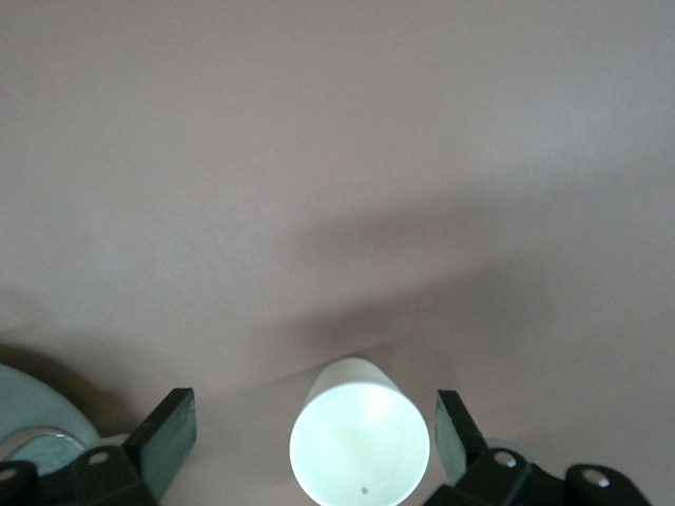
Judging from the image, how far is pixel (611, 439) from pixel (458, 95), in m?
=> 0.29
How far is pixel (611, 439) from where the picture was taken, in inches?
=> 12
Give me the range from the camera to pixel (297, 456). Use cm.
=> 22
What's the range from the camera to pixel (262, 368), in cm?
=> 30
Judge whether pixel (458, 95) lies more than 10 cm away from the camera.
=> Yes
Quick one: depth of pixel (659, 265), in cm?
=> 31
